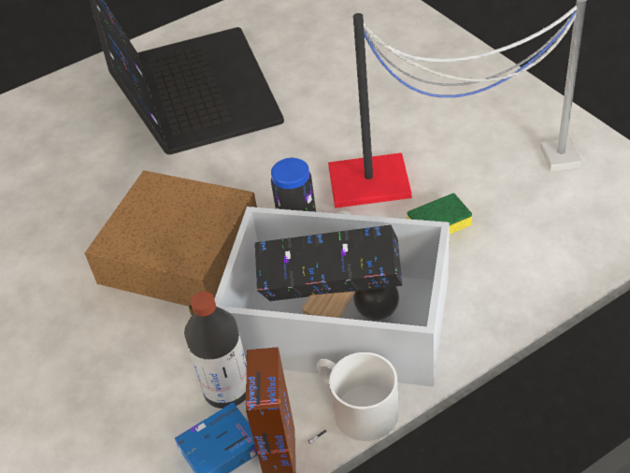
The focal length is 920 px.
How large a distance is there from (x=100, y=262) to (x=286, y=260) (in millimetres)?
324

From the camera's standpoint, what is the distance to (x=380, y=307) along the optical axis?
130.1cm

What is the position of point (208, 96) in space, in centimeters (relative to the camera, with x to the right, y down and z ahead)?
(-20.1, -26.5, 173.8)

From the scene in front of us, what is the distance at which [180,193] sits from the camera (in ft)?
4.82

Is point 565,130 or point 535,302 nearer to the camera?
point 535,302

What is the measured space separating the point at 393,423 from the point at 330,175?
19.47 inches

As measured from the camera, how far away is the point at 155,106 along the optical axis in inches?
68.30

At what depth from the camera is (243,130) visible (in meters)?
1.66

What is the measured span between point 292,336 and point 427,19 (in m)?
0.90

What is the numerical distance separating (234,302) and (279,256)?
0.11 m

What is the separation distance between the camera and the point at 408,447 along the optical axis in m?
2.25

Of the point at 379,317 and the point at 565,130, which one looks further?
the point at 565,130

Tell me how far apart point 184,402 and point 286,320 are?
199 millimetres

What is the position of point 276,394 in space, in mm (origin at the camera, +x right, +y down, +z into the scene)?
(-45, 181, 1055)

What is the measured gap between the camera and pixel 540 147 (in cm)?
157.0

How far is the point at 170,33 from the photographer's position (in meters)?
1.92

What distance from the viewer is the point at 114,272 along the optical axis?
140.6cm

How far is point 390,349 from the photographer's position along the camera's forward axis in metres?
1.22

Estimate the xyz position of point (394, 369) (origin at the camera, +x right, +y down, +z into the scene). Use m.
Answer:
(0.104, 0.173, 1.193)

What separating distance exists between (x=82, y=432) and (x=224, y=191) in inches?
17.04
